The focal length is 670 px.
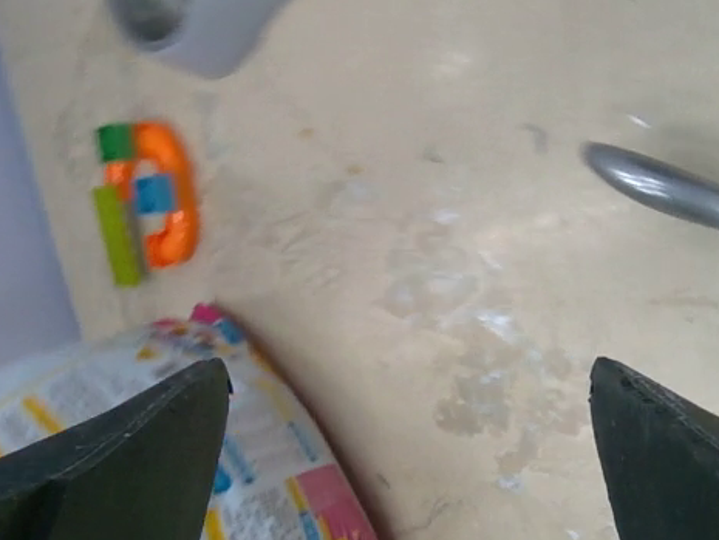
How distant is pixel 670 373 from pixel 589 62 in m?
0.159

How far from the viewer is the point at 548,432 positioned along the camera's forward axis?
1.243 ft

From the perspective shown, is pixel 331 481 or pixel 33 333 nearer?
pixel 331 481

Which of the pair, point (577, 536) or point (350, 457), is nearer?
point (577, 536)

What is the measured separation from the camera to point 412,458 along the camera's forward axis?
1.508ft

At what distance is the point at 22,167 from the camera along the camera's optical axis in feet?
2.771

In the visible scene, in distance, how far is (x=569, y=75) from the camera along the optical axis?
1.090 feet

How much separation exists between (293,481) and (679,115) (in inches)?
12.28

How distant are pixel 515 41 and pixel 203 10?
0.707 ft

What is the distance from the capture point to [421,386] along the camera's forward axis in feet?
1.446

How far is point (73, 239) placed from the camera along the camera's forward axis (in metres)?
0.763

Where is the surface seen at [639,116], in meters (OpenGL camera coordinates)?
(0.133, 0.073, -0.312)

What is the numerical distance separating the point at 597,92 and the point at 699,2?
59mm

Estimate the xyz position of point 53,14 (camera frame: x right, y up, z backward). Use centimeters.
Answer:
(-30.3, 25.3, -69.8)

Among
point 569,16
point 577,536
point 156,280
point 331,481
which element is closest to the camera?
point 569,16

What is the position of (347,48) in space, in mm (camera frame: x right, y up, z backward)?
(-7, 140, -434)

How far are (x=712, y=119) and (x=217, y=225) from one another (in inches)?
15.46

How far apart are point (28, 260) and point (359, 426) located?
532 millimetres

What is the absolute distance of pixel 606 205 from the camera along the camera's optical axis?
33.1 centimetres

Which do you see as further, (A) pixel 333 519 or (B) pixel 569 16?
(A) pixel 333 519

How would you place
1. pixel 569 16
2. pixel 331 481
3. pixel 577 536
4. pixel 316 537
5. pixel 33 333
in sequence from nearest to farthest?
pixel 569 16 → pixel 577 536 → pixel 316 537 → pixel 331 481 → pixel 33 333

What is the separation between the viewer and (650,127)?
309 mm

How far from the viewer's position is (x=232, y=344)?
0.526 meters
